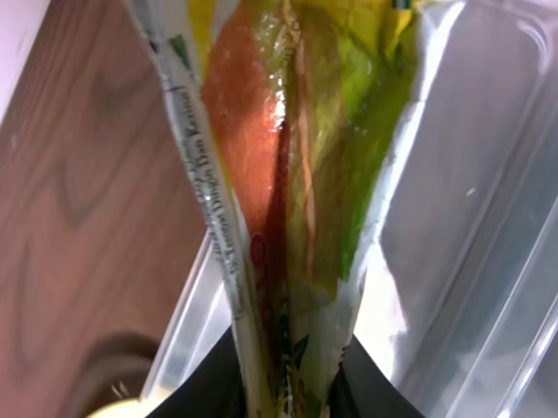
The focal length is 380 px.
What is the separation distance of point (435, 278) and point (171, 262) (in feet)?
0.599

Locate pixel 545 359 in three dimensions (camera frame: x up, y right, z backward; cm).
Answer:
(-9.1, 16.1, -22.4)

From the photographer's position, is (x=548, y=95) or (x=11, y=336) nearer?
(x=548, y=95)

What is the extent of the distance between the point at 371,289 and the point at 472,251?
0.066 meters

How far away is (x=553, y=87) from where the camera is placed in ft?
0.716

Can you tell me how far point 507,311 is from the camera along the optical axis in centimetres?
22.7

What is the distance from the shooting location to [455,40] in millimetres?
229

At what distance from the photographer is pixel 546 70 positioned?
219 mm

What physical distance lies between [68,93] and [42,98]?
2.4 centimetres

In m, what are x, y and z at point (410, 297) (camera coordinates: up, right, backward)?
(-0.057, 0.084, -0.238)

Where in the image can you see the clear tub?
(520, 209)

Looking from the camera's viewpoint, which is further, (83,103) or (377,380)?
(83,103)

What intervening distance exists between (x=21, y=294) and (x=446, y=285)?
1.067 ft

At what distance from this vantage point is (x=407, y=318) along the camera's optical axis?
23.9 cm

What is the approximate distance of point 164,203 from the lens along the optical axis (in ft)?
0.915

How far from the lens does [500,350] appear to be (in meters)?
0.229

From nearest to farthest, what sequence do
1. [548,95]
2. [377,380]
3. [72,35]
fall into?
1. [377,380]
2. [548,95]
3. [72,35]

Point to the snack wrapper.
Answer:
[299,174]

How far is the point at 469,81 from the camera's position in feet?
0.748
